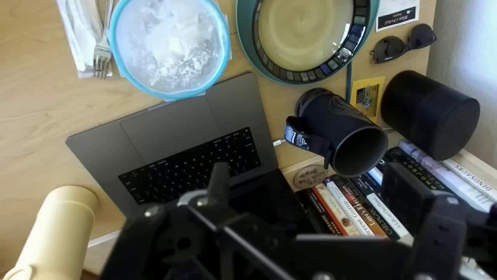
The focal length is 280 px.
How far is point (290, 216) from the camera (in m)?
0.532
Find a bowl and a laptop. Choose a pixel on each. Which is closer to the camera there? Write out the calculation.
Bowl: at (169, 34), depth ≈ 40.3 cm
Laptop: at (149, 154), depth ≈ 55.0 cm
Compare the depths: 40.3 < 55.0
Answer: bowl
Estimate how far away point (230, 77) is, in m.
0.520
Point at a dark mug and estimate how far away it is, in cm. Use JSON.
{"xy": [330, 130], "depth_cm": 47.1}
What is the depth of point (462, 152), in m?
0.633
